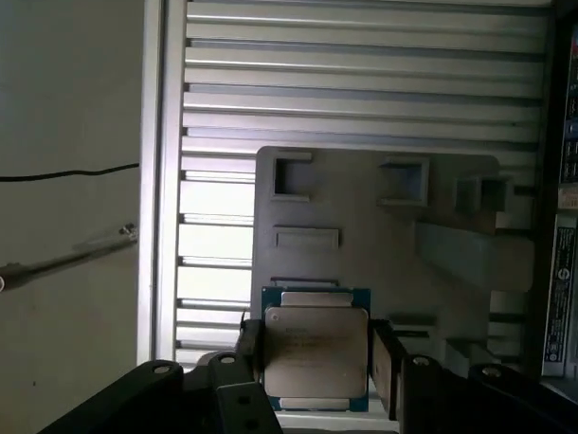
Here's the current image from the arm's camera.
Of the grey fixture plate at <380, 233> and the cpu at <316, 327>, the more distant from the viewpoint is the grey fixture plate.
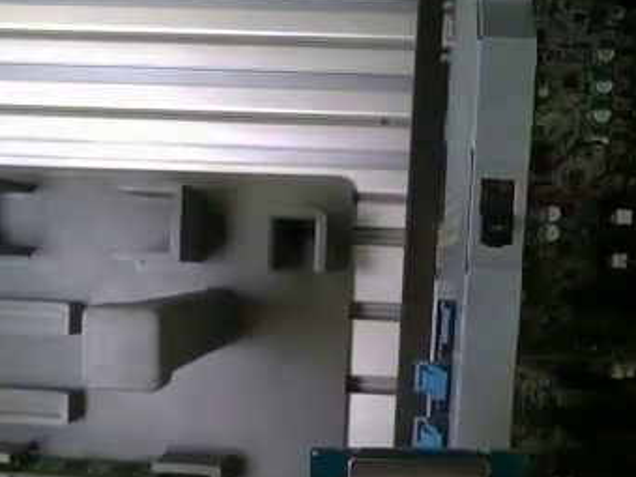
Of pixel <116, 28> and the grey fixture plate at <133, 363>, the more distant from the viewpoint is pixel <116, 28>.
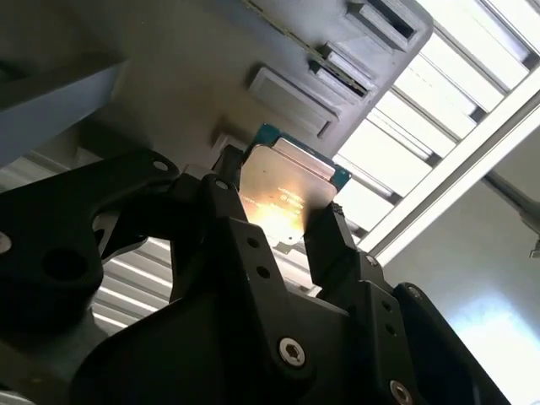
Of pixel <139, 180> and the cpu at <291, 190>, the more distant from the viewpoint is the cpu at <291, 190>.
